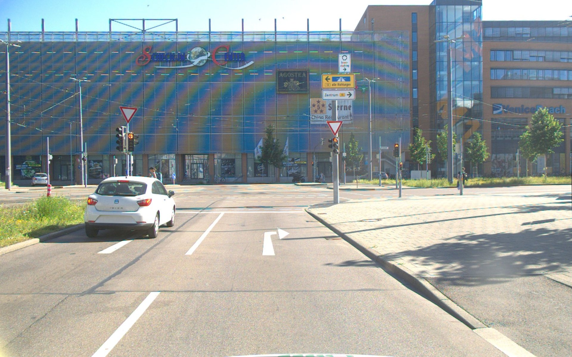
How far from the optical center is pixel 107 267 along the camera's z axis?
821 centimetres

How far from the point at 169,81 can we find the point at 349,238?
7130 cm

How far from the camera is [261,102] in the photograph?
257 feet

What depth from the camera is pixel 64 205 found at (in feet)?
45.0

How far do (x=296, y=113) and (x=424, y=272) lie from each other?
72043 millimetres

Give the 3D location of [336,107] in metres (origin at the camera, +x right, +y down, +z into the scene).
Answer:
(7.53, -10.62, 78.70)

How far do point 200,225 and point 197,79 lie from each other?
66.6 metres

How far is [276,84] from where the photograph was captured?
257ft

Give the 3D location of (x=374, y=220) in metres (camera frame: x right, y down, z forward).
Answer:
(2.61, 1.34, 14.98)

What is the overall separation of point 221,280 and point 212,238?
15.8ft

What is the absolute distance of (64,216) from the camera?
46.4 ft

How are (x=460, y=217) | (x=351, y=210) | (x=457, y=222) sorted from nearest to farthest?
(x=457, y=222)
(x=460, y=217)
(x=351, y=210)

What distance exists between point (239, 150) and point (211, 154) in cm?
465

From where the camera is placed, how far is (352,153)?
70753mm

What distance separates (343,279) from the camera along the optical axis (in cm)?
736

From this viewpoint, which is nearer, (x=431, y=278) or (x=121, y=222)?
(x=431, y=278)

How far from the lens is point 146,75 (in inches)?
3074

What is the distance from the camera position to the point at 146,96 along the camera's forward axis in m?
77.8

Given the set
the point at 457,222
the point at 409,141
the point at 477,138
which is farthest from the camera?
the point at 409,141

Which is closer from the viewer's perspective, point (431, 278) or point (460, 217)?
point (431, 278)

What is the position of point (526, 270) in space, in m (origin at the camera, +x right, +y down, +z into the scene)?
(3.60, 1.39, 7.36)

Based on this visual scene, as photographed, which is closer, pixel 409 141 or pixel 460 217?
pixel 460 217

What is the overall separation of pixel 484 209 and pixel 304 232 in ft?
24.3
